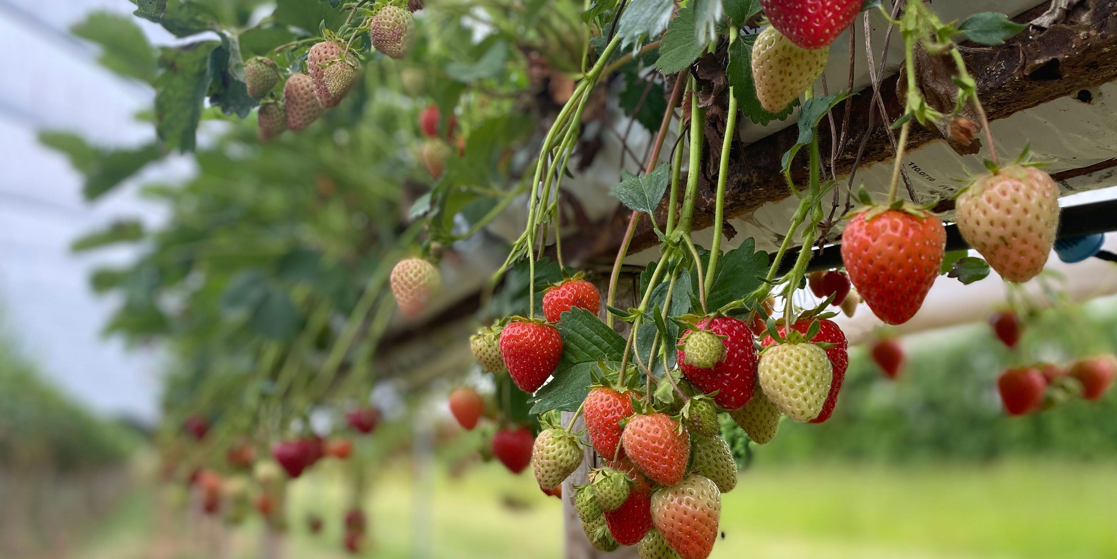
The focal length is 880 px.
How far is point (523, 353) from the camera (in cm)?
42.4
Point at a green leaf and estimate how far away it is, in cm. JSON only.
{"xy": [182, 93], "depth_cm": 60.9}
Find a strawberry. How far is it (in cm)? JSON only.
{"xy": [1011, 220], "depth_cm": 29.8}
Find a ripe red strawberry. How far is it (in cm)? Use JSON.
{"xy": [893, 259], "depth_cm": 31.8}
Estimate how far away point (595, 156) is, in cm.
81.3
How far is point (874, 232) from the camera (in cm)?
32.3
